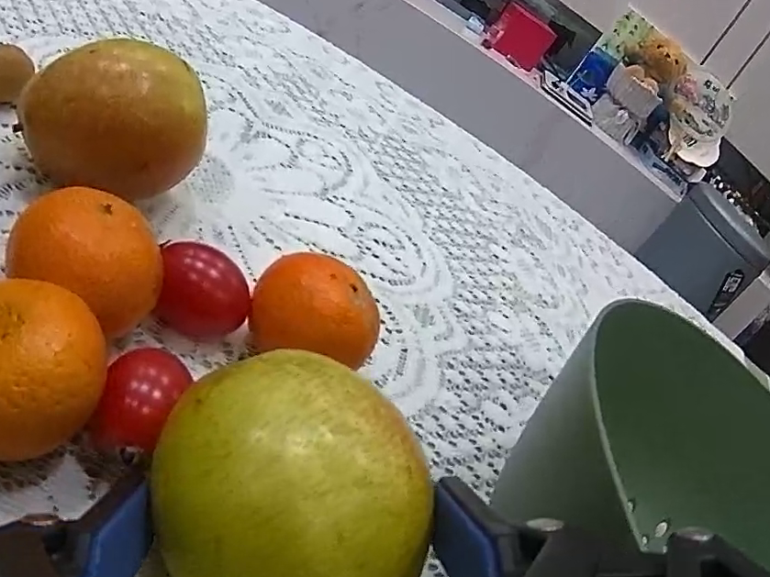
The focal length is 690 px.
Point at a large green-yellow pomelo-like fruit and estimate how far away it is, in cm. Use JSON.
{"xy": [290, 503], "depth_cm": 11.6}
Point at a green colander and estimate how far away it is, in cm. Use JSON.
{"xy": [718, 445], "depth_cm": 25.1}
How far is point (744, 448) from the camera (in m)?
0.246
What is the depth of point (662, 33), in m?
1.458
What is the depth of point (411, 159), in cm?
43.1
